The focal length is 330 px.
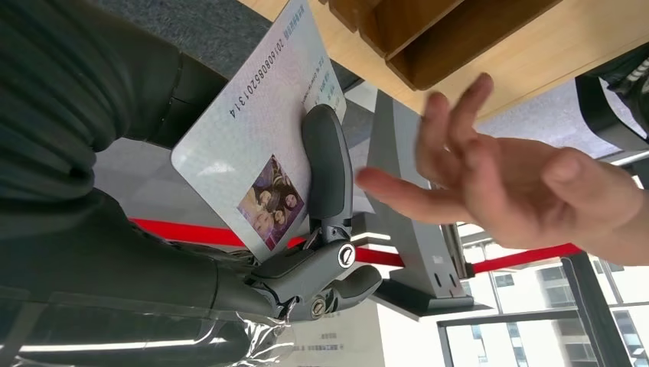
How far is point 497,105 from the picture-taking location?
510mm

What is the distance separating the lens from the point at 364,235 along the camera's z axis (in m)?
3.346

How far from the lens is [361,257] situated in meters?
1.128

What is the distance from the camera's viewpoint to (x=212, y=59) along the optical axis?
4.479 feet

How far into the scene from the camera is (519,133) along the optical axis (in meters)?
2.150

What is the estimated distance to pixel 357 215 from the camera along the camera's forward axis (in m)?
3.482
